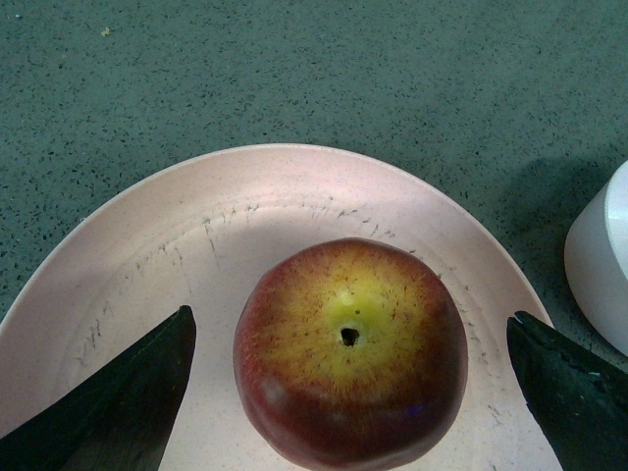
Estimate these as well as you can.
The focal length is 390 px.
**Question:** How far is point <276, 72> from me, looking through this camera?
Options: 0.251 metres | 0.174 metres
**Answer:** 0.251 metres

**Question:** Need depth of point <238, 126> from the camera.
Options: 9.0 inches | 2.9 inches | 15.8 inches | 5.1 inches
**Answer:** 9.0 inches

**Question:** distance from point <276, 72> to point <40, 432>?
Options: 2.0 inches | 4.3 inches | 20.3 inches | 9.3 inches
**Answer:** 9.3 inches

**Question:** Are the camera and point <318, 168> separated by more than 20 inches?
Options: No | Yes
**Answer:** No

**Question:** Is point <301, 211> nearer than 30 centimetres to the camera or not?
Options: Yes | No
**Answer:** Yes

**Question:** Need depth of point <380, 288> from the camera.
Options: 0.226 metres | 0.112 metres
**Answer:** 0.112 metres

